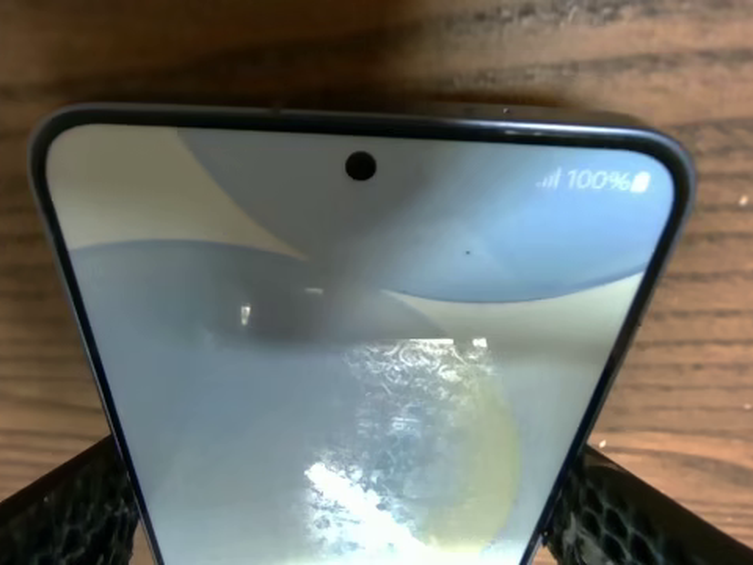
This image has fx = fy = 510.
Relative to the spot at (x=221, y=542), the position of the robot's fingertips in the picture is higher.
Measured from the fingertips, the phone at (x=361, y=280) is 0.044 metres away.
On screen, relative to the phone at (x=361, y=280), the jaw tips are lower.
